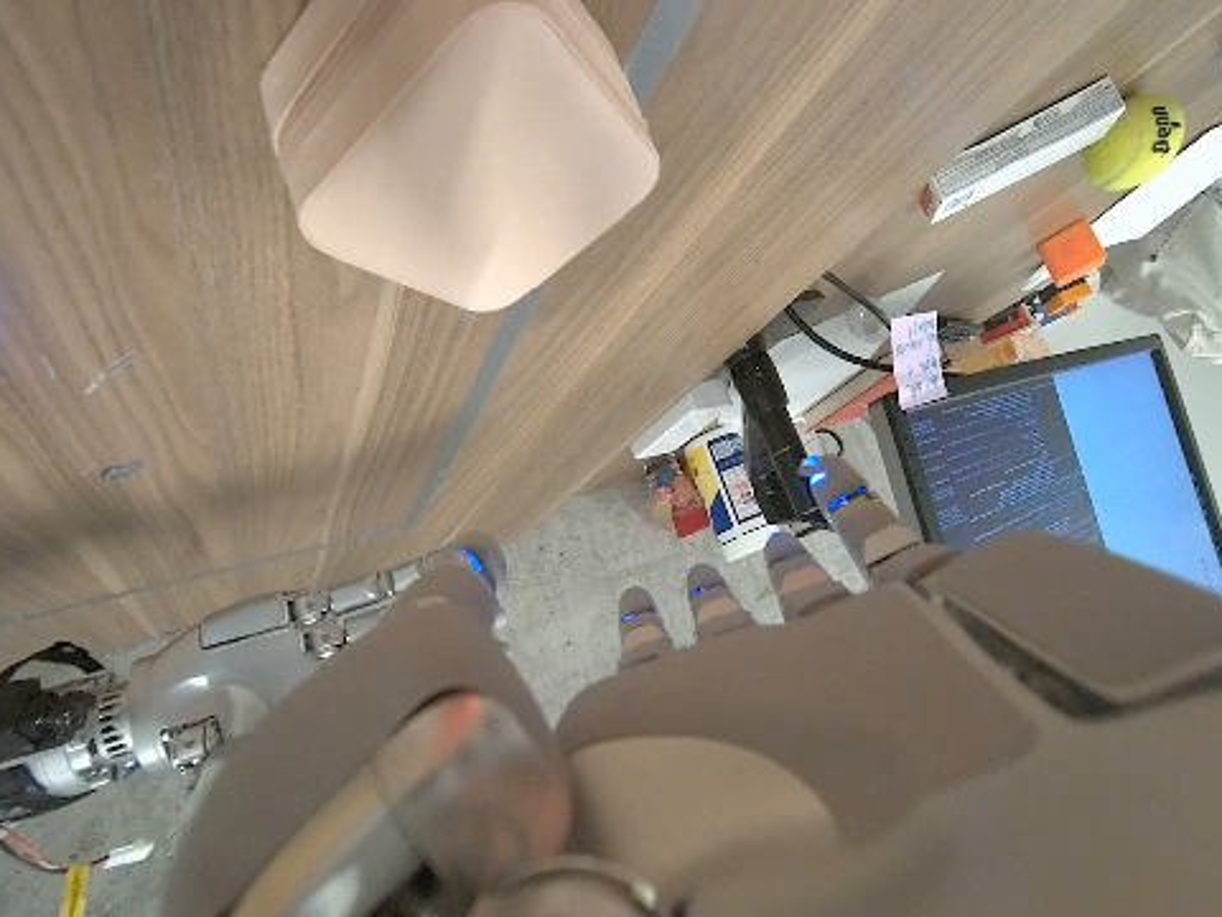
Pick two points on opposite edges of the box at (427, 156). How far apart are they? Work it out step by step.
Actual span: about 12.1 cm
Opposite edges: (276, 156), (658, 156)
Span in the image = 658 - 276 = 382 px
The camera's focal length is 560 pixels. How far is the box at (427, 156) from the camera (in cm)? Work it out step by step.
Distance = focal length * actual span / span in the image = 560 * 12.1 / 382 = 17.7 cm
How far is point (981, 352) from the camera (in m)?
1.326
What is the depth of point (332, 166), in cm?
15.9
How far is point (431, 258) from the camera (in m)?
0.203
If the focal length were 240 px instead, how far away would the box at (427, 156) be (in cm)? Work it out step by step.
Distance = focal length * actual span / span in the image = 240 * 12.1 / 382 = 7.6 cm
